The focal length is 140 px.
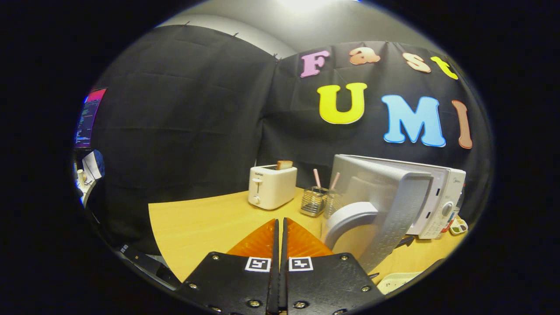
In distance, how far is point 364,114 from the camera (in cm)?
62.9

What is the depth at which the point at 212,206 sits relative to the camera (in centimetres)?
50.1

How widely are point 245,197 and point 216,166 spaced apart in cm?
35.1

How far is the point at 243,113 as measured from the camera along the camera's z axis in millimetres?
900

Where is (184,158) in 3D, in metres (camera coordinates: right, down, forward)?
(-0.564, -0.030, 0.673)

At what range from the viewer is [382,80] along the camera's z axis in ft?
1.736

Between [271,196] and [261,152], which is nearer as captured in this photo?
[271,196]

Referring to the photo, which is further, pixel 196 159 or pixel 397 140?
pixel 196 159

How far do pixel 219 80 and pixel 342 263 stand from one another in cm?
105.7

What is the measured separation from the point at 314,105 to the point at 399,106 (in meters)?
0.518

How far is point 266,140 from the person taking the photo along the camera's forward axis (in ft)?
3.315

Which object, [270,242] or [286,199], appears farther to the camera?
[286,199]

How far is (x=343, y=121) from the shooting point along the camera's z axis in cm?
70.7

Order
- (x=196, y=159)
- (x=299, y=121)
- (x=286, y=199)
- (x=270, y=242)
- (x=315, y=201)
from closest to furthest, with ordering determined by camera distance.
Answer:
(x=270, y=242), (x=315, y=201), (x=286, y=199), (x=196, y=159), (x=299, y=121)

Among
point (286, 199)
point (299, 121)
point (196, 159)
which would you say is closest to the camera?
point (286, 199)

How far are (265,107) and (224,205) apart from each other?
884mm

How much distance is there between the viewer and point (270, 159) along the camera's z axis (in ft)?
3.265

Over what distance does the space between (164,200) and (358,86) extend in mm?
1355

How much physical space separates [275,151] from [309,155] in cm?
25.1

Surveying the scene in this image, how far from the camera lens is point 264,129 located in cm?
102.4

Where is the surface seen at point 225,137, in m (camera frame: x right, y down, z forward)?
(-0.371, -0.185, 0.839)

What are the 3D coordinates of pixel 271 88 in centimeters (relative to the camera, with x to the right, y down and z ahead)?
(-10.6, -69.6, 101.8)

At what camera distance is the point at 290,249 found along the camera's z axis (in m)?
0.085
